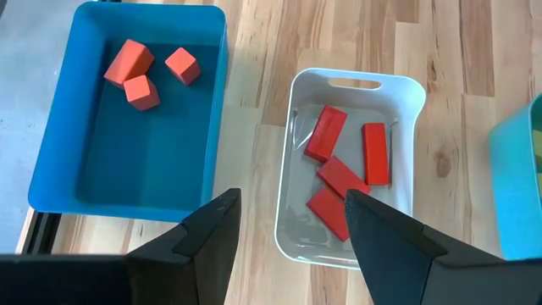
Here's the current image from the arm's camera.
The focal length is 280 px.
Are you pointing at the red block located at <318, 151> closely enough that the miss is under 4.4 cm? No.
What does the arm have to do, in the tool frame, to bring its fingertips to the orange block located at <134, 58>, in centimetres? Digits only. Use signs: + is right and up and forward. (-18.9, 5.2, 27.4)
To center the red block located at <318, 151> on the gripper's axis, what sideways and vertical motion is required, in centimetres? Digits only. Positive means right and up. (4.2, -4.9)
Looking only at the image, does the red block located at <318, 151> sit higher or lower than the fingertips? Higher.
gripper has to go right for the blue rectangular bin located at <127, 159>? No.
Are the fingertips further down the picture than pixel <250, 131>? Yes.
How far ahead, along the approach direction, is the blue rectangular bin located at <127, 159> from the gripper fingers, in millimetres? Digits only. 233
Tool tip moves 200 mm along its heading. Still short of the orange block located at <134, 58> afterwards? Yes.
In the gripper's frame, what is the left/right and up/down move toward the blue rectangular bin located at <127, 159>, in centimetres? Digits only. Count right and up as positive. (-20.0, -7.1)
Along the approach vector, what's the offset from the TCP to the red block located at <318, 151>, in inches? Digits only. 8.0
